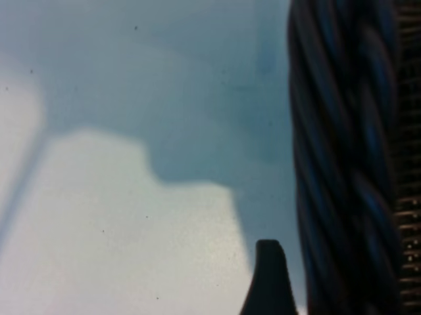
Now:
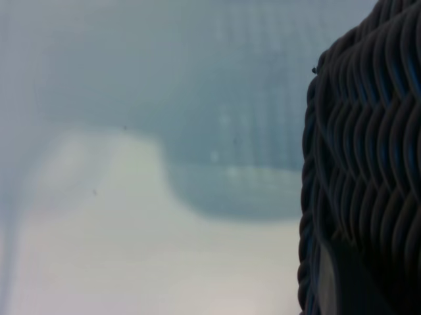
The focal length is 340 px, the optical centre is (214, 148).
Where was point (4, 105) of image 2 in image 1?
out of view
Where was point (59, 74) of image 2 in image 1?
out of view
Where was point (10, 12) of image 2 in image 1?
out of view
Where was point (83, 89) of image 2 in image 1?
out of view
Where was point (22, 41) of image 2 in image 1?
out of view
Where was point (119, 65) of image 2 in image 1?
out of view
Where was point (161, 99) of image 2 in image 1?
out of view
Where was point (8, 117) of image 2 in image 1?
out of view
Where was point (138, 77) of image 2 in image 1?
out of view
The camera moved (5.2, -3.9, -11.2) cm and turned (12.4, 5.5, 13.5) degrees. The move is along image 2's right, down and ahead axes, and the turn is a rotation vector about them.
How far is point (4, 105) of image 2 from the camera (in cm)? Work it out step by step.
Match in image 1: out of view, so can't triangulate
Estimated depth ≈ 20.7 cm
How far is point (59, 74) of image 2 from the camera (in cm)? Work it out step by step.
Match in image 1: out of view, so can't triangulate
Estimated depth ≈ 21.2 cm
